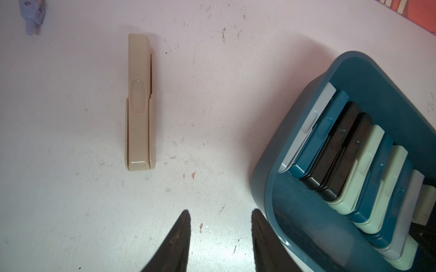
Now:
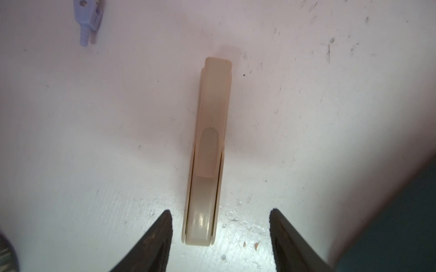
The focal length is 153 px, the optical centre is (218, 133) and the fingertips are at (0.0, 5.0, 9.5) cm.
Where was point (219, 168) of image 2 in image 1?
[148, 107]
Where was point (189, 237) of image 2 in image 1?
[131, 163]
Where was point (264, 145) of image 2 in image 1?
[188, 100]
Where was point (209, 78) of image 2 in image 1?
[132, 47]
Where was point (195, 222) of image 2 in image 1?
[134, 149]
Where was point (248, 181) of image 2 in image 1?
[179, 127]
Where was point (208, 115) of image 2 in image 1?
[134, 71]
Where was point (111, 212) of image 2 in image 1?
[63, 167]
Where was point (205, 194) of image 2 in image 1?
[139, 126]
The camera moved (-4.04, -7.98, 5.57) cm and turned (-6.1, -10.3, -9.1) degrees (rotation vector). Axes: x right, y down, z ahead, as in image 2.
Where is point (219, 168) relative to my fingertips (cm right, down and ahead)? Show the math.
Same point in image 1: (148, 107)
Lens distortion: small
Without the rotation = (148, 107) rotated by (6.1, 10.3, 9.1) degrees = (184, 84)
Parallax in y = 84 - 168 = -84 px
Pixels from centre = 84 - 133 = -49 px
Depth = (focal length * move down - pixels from centre * move ahead) / parallax = (153 * (-7.98) - (-49) * 5.57) / (-84) = (-1220.94 - (-272.93)) / (-84) = -948.01 / (-84) = 11.3 cm
Right of the camera ≈ 0.1 cm
Down from the camera ≈ 2.4 cm
From the fingertips = (right, down, depth) - fingertips = (0.1, 2.4, 11.3) - (0.0, 5.0, 9.5) = (0.1, -2.6, 1.8) cm
Is that point where the fingertips would close? no
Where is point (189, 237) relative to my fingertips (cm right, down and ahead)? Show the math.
Same point in image 1: (131, 163)
Lens distortion: small
Without the rotation = (131, 163) rotated by (6.1, 10.3, 9.1) degrees = (163, 134)
Parallax in y = 134 - 237 = -103 px
Pixels from centre = 134 - 133 = 1 px
Depth = (focal length * move down - pixels from centre * move ahead) / parallax = (153 * (-7.98) - 1 * 5.57) / (-103) = (-1220.94 - 5.57) / (-103) = -1226.51 / (-103) = 11.9 cm
Right of the camera ≈ -2.2 cm
Down from the camera ≈ 7.6 cm
From the fingertips = (right, down, depth) - fingertips = (-2.2, 7.6, 11.9) - (0.0, 5.0, 9.5) = (-2.2, 2.6, 2.4) cm
Is that point where the fingertips would close? no
